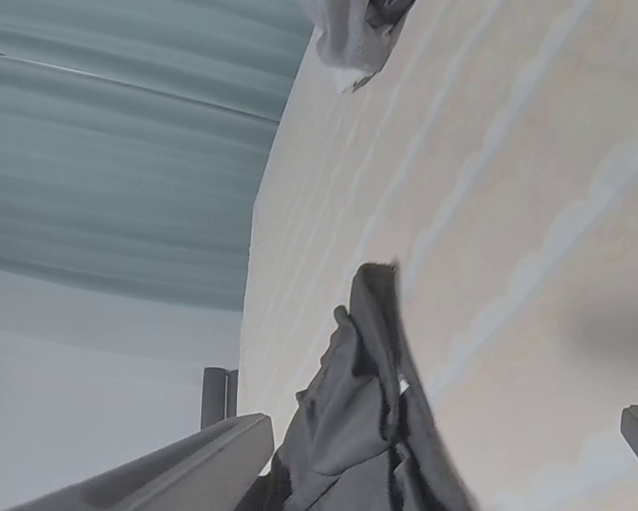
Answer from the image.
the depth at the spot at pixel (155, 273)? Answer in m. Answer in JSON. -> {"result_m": 2.50}
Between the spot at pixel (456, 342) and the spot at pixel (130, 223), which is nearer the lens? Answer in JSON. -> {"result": "spot at pixel (456, 342)"}
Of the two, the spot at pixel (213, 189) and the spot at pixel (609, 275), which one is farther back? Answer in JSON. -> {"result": "spot at pixel (213, 189)"}
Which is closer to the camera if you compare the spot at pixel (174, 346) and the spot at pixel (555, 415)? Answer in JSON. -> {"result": "spot at pixel (555, 415)"}
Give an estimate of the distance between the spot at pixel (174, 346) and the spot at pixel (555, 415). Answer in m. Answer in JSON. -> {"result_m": 2.79}
